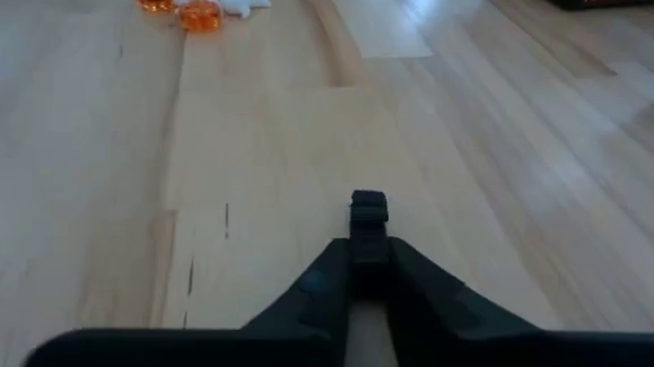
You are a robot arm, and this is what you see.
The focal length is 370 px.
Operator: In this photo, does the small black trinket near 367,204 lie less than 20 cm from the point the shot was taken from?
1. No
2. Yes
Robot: 2. Yes
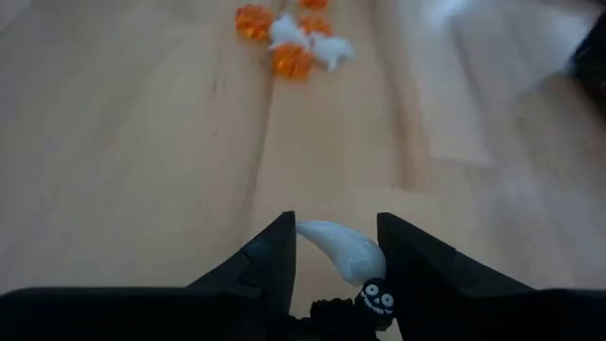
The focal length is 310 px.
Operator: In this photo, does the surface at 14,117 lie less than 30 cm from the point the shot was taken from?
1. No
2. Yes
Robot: 2. Yes
